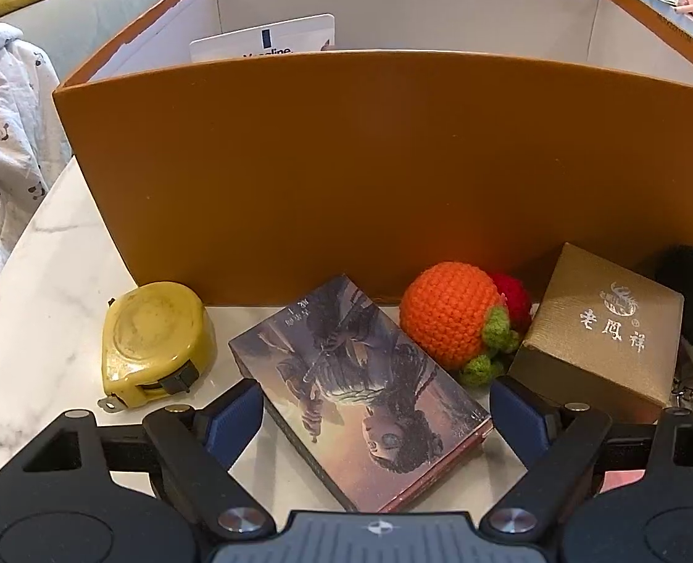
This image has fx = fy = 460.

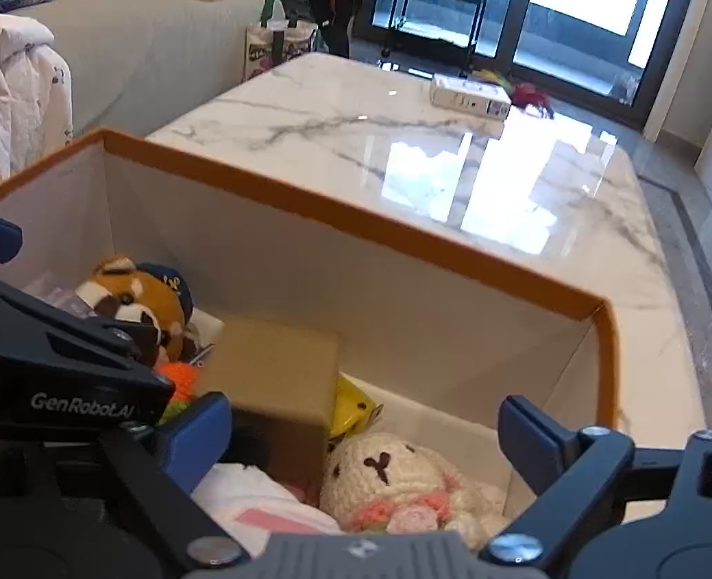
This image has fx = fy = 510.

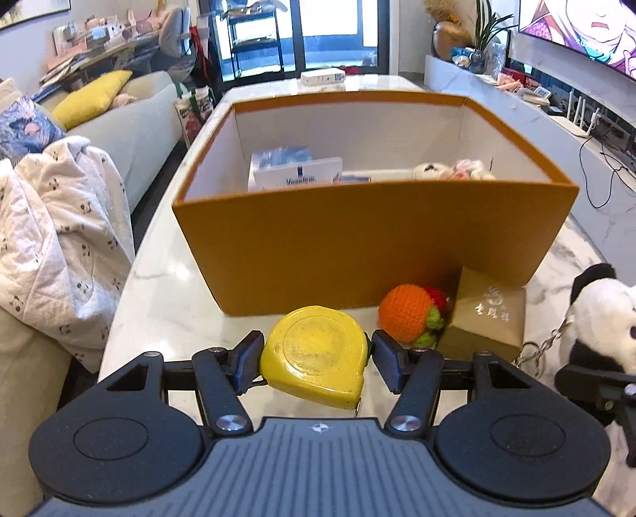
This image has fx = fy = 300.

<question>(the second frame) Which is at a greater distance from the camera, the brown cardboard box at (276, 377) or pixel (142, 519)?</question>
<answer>the brown cardboard box at (276, 377)</answer>
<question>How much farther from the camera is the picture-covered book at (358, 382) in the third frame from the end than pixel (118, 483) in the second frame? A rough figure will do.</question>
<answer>88 mm</answer>
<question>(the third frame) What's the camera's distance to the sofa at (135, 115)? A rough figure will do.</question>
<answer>approx. 891 mm</answer>
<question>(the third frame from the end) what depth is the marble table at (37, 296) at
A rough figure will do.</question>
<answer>approx. 227 mm</answer>
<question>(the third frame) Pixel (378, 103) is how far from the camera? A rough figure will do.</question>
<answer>approx. 310 mm</answer>
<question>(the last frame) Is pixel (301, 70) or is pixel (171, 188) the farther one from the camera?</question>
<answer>pixel (301, 70)</answer>
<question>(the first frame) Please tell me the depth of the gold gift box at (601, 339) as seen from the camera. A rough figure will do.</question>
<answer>approx. 141 mm</answer>
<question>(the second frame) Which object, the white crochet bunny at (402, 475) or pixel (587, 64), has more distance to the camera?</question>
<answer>pixel (587, 64)</answer>
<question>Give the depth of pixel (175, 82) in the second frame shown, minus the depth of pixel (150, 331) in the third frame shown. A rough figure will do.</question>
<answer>844 mm</answer>
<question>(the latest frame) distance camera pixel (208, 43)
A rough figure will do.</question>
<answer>approx. 1452 mm</answer>
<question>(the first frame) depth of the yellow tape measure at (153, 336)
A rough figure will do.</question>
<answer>approx. 181 mm</answer>
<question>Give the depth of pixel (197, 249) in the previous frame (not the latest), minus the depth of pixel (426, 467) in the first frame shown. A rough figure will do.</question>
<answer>147 mm</answer>
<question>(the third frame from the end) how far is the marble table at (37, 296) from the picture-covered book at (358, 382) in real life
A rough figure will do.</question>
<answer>approx. 200 mm</answer>
